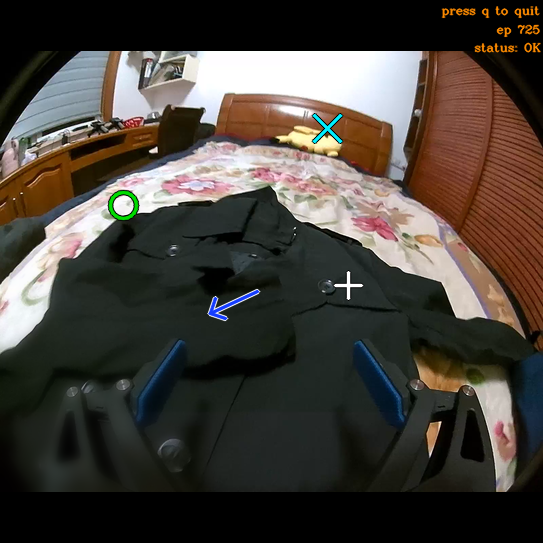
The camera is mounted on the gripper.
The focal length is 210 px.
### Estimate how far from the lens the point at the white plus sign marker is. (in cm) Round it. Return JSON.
{"value_cm": 27}

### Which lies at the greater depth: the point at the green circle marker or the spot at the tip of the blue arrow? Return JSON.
{"value": "point at the green circle marker"}

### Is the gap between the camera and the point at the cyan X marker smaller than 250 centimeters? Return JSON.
{"value": true}

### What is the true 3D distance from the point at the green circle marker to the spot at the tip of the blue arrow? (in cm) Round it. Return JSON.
{"value_cm": 44}

